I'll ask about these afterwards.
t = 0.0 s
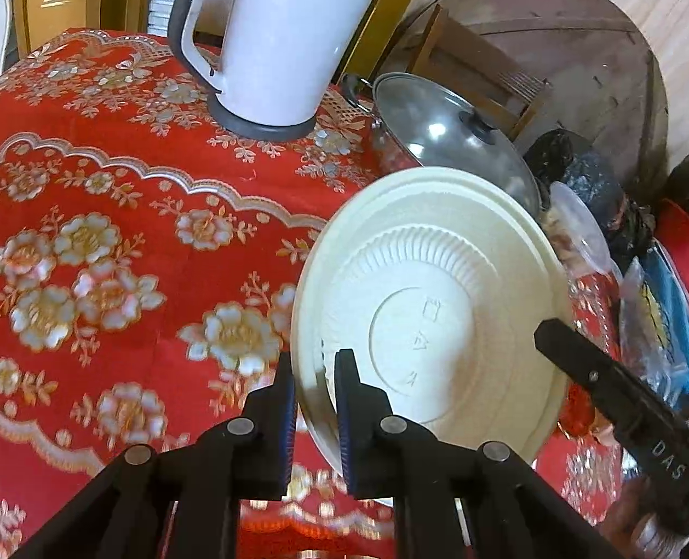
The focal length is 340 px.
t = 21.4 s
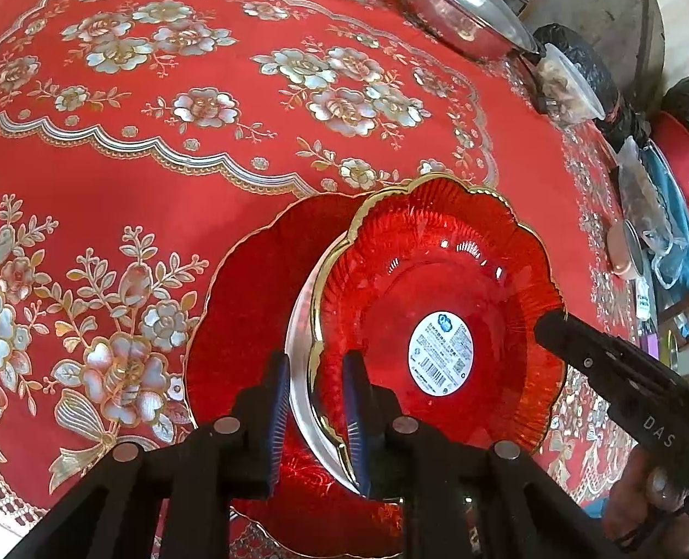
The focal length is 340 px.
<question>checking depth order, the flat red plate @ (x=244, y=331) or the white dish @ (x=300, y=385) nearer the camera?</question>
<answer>white dish</answer>
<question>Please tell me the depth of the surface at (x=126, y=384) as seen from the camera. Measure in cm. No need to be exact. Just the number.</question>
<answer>15</answer>
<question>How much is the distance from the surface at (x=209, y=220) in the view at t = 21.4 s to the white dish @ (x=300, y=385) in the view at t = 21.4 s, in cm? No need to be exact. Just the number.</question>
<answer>13</answer>
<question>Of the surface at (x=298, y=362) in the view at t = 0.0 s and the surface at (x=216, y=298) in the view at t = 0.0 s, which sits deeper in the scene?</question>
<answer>surface at (x=216, y=298) in the view at t = 0.0 s</answer>
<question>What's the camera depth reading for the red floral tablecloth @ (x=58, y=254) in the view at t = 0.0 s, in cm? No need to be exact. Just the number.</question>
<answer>21</answer>
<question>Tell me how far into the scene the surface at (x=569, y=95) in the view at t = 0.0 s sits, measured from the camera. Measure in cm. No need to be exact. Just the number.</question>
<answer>81</answer>
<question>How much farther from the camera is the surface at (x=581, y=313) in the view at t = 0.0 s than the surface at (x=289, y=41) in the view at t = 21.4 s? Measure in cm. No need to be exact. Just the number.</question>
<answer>23</answer>
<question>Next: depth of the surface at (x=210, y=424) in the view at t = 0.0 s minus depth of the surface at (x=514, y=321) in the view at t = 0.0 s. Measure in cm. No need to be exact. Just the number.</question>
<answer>4</answer>
